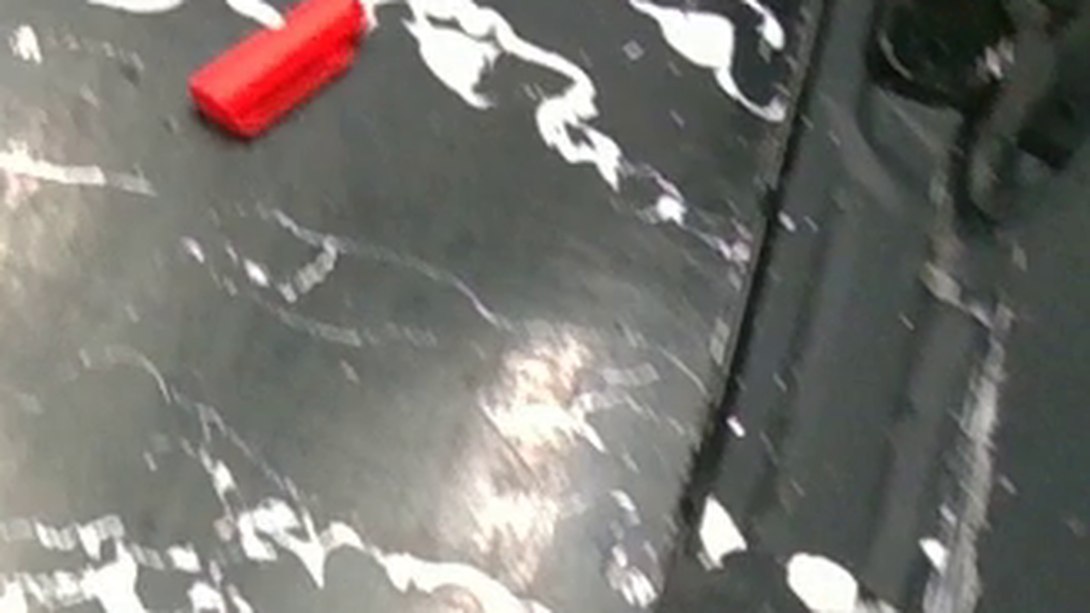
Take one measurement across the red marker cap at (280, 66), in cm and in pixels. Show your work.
Physical size ≈ 4.2 cm
Edge pixels: (207, 116), (362, 12)
Size in the image = √((362 - 207)² + (116 - 12)²) = 187 px
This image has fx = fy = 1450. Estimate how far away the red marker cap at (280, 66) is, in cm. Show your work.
Distance = focal length × physical size / size in the image = 1450 × 4.2 / 187 = 32.6 cm
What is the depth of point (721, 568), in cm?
32.9
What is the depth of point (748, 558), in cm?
33.2
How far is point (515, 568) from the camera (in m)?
0.31
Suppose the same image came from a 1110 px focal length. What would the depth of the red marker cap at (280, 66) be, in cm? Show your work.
Distance = focal length × physical size / size in the image = 1110 × 4.2 / 187 = 24.9 cm
